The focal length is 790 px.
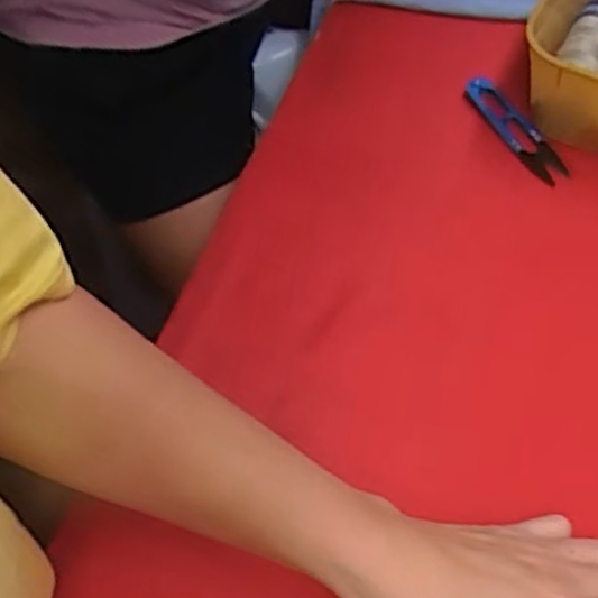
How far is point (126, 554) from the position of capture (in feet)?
1.262

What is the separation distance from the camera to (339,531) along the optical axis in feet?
1.017

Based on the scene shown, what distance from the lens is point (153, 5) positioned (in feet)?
2.496

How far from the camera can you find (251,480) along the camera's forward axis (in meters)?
0.323

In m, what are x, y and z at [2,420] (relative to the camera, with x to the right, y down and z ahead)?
(-0.113, 0.050, 0.335)

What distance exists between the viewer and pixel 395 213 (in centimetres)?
51.3

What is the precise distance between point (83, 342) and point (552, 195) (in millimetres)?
296

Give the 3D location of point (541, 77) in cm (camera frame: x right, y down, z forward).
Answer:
(15.2, -13.6, 48.4)

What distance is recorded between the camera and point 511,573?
1.010ft

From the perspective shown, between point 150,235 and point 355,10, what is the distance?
0.310 m

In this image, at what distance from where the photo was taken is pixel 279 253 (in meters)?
0.536

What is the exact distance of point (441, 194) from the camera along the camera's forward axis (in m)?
0.506

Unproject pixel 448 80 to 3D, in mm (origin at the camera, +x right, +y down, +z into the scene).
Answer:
(107, -151, 557)

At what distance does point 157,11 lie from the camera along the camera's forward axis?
763 millimetres
